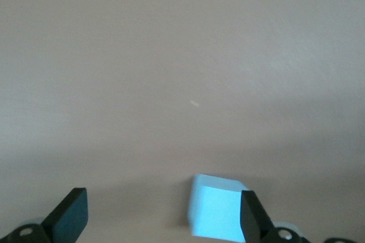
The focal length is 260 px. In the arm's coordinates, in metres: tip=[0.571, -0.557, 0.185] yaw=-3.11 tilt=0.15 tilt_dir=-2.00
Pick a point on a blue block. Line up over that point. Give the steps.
Blue block: pixel (215, 214)
Spot straight below the gripper: (164, 158)
Gap right in the picture ≈ 0.057 m
Gap up in the picture ≈ -0.056 m
Picture right, in the arm's axes = (cos(yaw), sin(yaw)) = (cos(-3.11), sin(-3.11)) = (-1.000, -0.032)
Picture up, in the arm's axes = (-sin(yaw), cos(yaw)) = (0.032, -1.000)
Move = gap right × picture right + gap up × picture up = 0.057 × (-1.000, -0.032) + (-0.056) × (0.032, -1.000) = (-0.059, 0.054) m
Goal = tip + move = (0.571, -0.557) + (-0.059, 0.054) = (0.512, -0.503) m
Length of the move = √((-0.059)² + 0.054²) = 0.080 m
Already lined up (within 0.02 m)? 0.080 ≥ 0.02, so no
